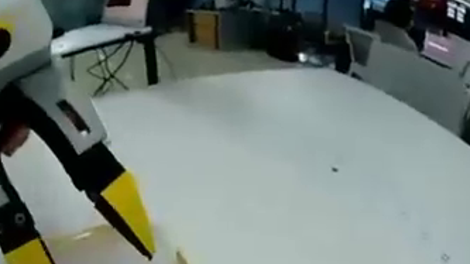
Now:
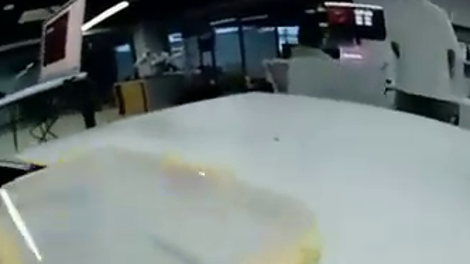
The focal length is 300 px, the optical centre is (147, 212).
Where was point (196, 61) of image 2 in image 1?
[276, 3]
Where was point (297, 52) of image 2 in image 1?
[380, 29]
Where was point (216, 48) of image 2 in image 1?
out of view
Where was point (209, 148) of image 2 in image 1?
[263, 161]
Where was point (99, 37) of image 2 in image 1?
out of view
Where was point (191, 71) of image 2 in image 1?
[269, 11]
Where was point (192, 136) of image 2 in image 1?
[251, 132]
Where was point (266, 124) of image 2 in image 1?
[330, 133]
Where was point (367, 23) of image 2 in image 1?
[459, 19]
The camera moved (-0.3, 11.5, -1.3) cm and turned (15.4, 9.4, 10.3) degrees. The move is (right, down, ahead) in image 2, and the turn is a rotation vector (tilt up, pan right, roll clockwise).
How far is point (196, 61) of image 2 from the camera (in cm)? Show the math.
Match in image 1: (276, 3)
Lens distortion: too large to triangulate
Depth by eye ≈ 482.2 cm
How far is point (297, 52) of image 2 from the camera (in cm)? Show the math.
Match in image 1: (380, 29)
Lens distortion: too large to triangulate
Depth by eye ≈ 192.5 cm
